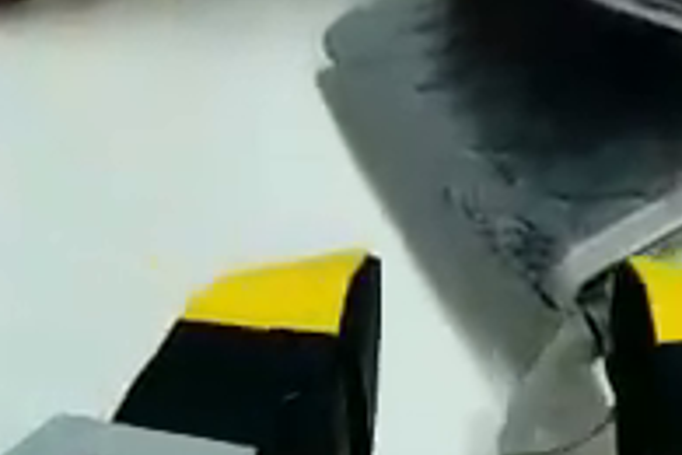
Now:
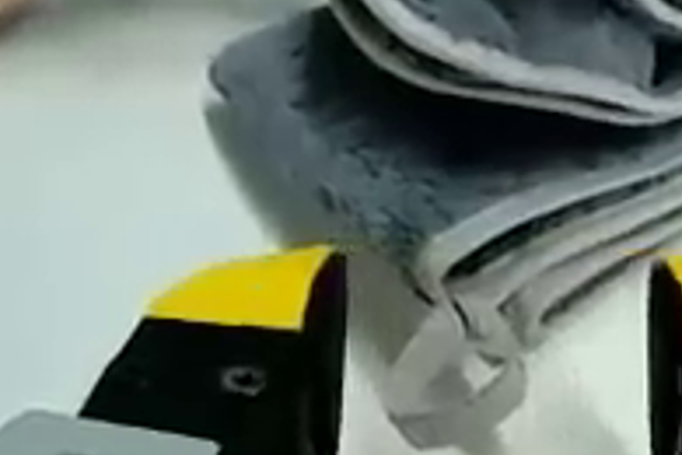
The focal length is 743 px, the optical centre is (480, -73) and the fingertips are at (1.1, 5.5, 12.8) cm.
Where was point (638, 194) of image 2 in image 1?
out of view
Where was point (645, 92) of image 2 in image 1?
out of view
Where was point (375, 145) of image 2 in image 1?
[511, 148]
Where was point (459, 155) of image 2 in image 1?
[605, 157]
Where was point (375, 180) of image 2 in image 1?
[509, 187]
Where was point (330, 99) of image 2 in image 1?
[459, 83]
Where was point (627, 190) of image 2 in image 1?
out of view
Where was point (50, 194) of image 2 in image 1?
[143, 166]
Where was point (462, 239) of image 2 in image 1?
[603, 251]
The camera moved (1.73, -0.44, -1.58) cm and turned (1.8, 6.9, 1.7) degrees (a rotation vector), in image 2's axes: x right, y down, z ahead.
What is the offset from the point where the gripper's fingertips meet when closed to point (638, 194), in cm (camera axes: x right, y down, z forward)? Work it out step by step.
Match in image 1: out of view, so can't triangulate
Estimated depth ≈ 17.8 cm
Right of the camera ≈ 4.0 cm
Down from the camera ≈ 6.8 cm
Offset = (right, down, depth) - fingertips = (4.0, 6.8, 17.8) - (1.1, 5.5, 12.8) = (2.9, 1.3, 5.0) cm
Between the fingers? no
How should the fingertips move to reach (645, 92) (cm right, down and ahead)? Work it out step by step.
Match in image 1: out of view, so can't triangulate
Estimated depth ≈ 18.1 cm
Right of the camera ≈ 4.2 cm
Down from the camera ≈ 4.2 cm
Offset = (right, down, depth) - fingertips = (4.2, 4.2, 18.1) - (1.1, 5.5, 12.8) = (3.1, -1.3, 5.3) cm
Between the fingers? no
